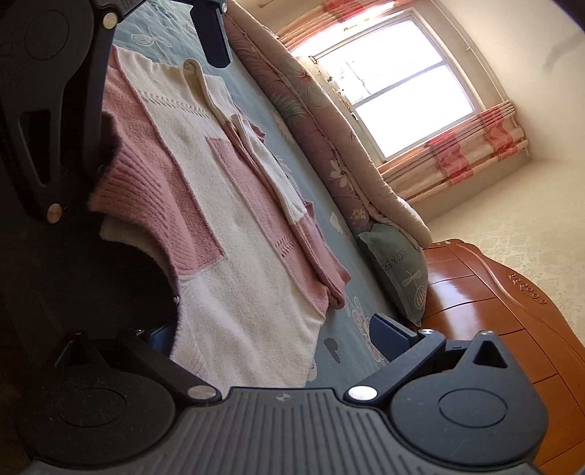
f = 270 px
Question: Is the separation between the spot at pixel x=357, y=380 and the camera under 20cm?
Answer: No.

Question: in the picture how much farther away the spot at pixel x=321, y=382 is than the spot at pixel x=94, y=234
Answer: 14.7cm.

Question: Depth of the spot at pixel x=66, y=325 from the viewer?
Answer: 10.0cm.

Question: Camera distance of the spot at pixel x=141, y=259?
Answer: 15.1cm.

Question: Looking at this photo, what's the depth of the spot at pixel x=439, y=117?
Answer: 222.0cm.

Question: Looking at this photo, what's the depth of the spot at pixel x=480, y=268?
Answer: 114.8cm.

